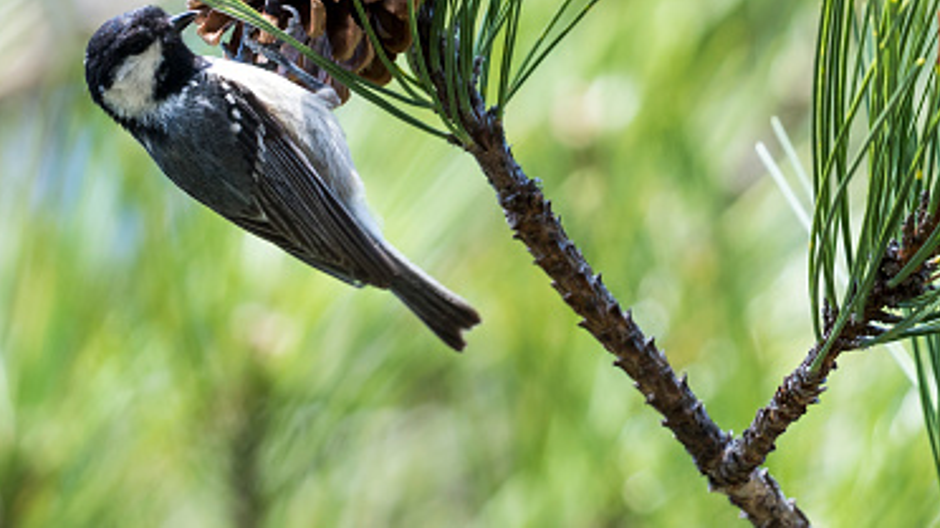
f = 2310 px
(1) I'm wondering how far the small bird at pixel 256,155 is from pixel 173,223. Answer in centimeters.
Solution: 3.6 centimeters.
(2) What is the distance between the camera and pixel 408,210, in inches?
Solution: 23.2 inches.
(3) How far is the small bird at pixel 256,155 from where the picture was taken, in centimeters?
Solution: 60.7 centimeters.
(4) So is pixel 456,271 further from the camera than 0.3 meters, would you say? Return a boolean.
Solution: True
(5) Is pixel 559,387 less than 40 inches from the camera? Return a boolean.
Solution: True
